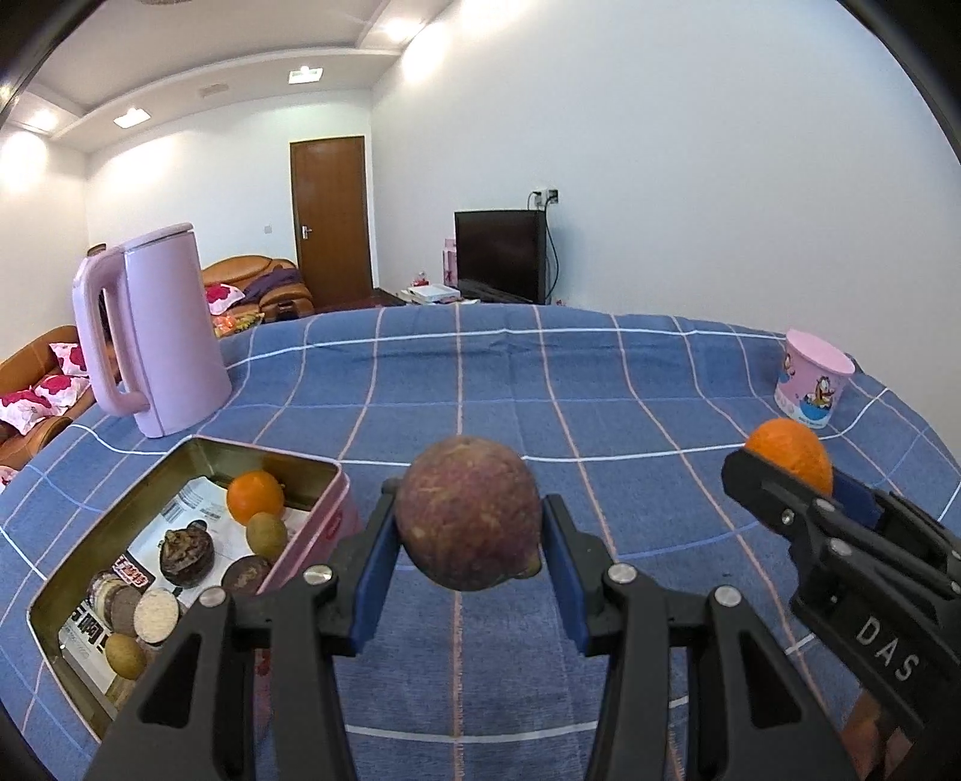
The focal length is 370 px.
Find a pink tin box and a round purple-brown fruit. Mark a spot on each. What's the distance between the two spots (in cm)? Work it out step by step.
Pink tin box: pixel (172, 473), depth ≈ 19.7 cm
Round purple-brown fruit: pixel (468, 500), depth ≈ 9.2 cm
Difference across the image ≈ 21.5 cm
Depth difference = 19.7 - 9.2 = 10.5 cm
Distance = √(difference across the image² + depth difference²) = √(21.5² + 10.5²) = 23.9 cm
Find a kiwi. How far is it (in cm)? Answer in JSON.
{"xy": [265, 530], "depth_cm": 17.5}
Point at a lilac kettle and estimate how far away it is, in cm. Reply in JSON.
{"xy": [175, 378], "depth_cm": 29.0}
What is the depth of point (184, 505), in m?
0.205
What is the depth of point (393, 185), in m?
3.069
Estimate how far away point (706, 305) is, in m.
1.000
